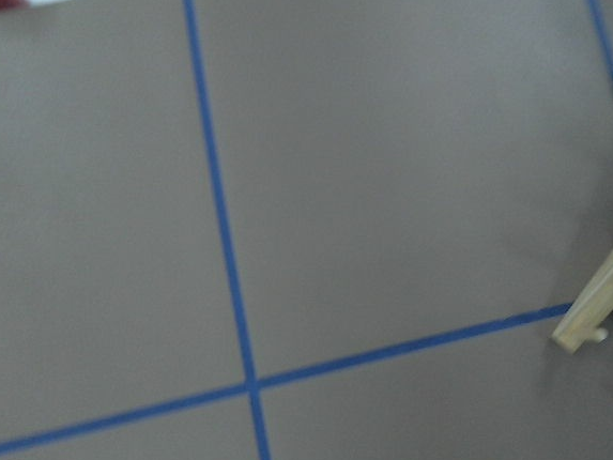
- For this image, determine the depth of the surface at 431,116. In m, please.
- About 0.475 m
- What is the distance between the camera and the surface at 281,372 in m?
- About 0.433 m
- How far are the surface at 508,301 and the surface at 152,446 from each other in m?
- About 0.336 m
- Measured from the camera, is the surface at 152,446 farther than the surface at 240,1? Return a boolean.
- False
